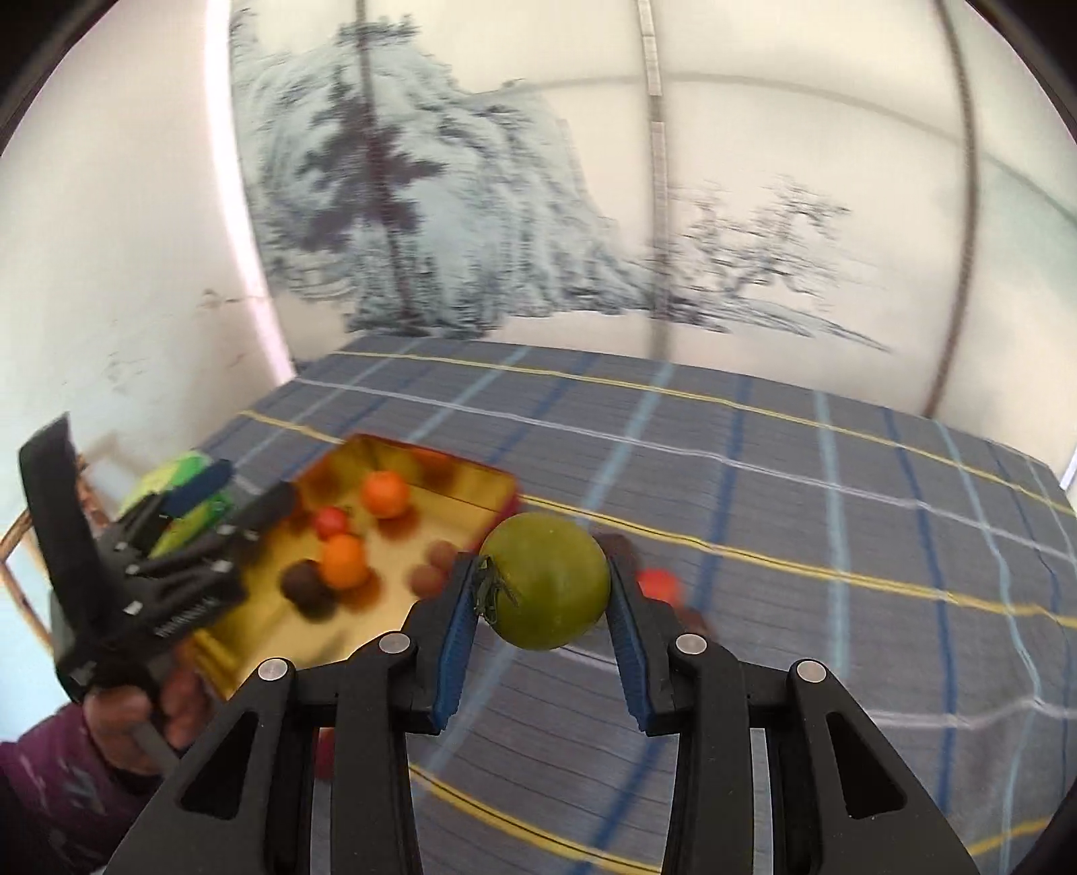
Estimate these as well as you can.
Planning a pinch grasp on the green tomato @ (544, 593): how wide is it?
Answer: 3.2 cm
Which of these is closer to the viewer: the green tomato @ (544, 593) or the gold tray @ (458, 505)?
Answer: the green tomato
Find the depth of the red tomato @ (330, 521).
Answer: 29.2 cm
